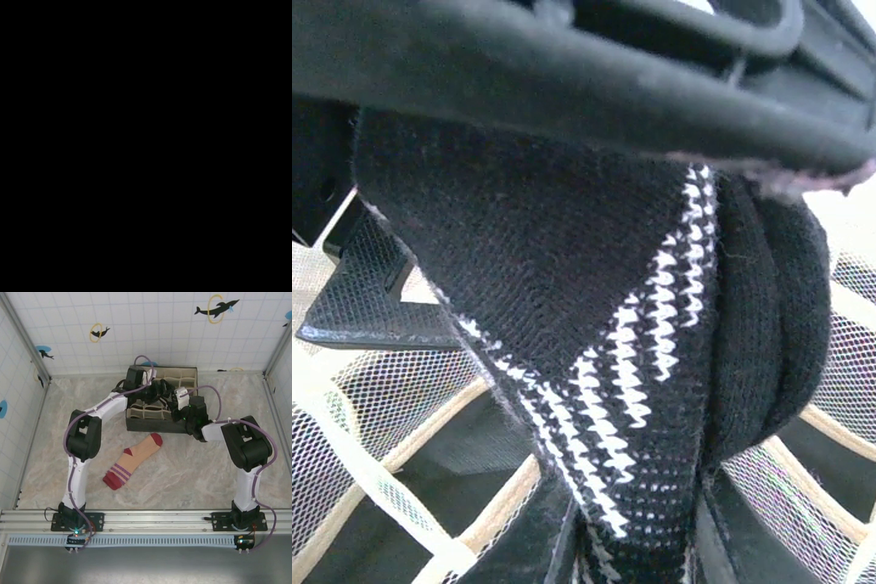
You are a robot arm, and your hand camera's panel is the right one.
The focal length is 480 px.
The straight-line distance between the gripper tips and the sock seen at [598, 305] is 48 mm.
